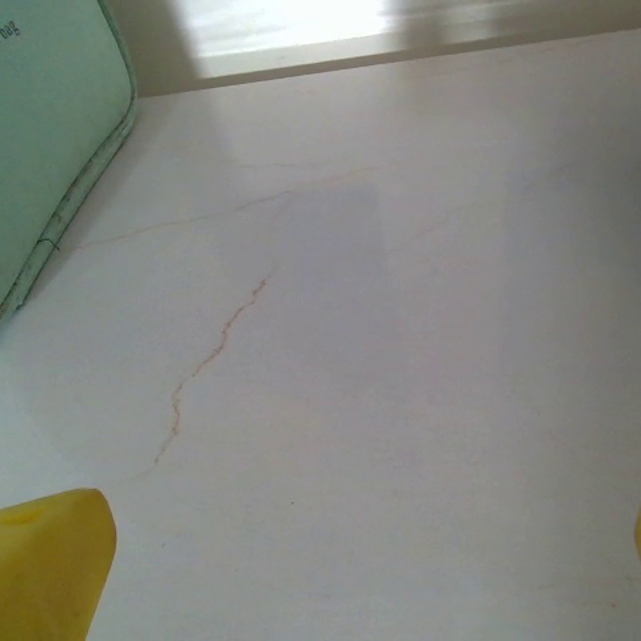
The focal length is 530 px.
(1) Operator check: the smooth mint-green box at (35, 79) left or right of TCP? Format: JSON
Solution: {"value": "left"}
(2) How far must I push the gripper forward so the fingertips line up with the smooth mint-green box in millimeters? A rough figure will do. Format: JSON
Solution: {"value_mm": 224}
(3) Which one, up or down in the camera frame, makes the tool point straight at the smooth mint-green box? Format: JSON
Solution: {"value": "up"}
